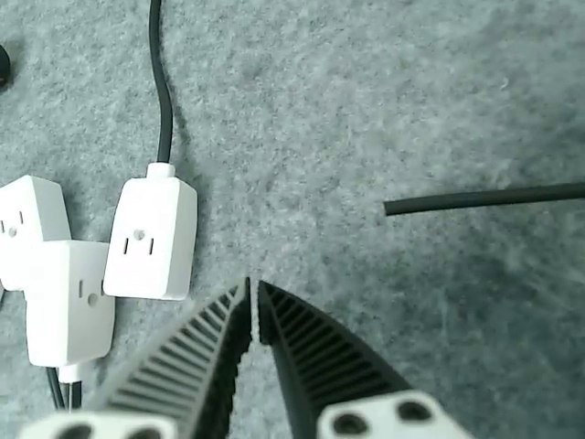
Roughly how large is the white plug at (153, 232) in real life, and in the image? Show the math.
True size ≈ 5.6 cm
Edges: (144, 297), (163, 163)
Apparent size = sqrt((163 - 144)^2 + (297 - 163)^2) = 135 px
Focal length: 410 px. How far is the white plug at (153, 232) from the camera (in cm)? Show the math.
Depth = focal length * true size / apparent size = 410 * 5.6 / 135 = 17.0 cm
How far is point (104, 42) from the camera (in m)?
0.232
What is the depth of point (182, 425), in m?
0.073
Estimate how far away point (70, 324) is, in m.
0.163
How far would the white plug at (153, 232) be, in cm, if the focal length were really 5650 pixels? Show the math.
Depth = focal length * true size / apparent size = 5650 * 5.6 / 135 = 234.4 cm
